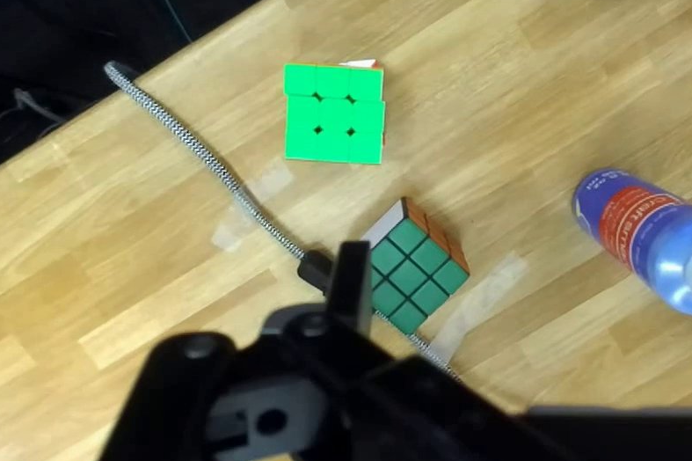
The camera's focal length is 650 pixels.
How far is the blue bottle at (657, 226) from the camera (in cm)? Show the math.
True size ≈ 4.7 cm
Endpoints: (634, 273), (674, 194)
Apparent size = √((674 - 634)² + (273 - 194)²) = 89 px
Distance = focal length × true size / apparent size = 650 × 4.7 / 89 = 34.3 cm
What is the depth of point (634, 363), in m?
0.474
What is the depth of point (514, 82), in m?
0.423
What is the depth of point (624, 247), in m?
0.352
